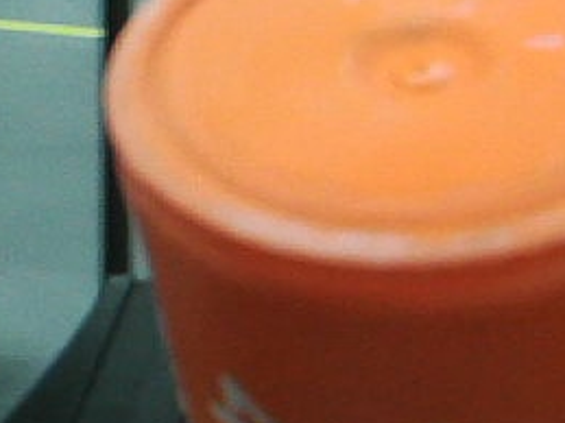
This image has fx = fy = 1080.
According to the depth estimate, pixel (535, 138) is 2.7 in from the camera.
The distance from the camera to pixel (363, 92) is 2.8 in.
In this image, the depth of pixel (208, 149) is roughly 2.8 in.
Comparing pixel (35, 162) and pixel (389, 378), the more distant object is pixel (35, 162).
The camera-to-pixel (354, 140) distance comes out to 2.7 in.
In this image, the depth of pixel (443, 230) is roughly 2.6 in.
